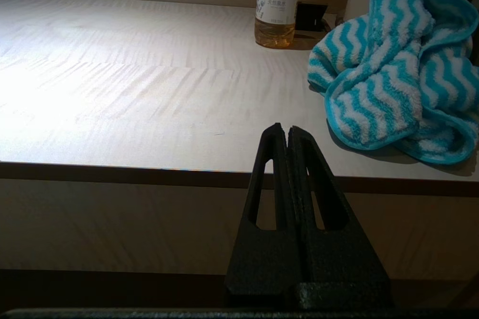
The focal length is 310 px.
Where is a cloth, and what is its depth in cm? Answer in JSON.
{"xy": [410, 96], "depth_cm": 27.6}
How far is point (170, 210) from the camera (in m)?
0.291
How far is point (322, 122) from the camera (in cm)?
34.0
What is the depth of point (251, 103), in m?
0.360
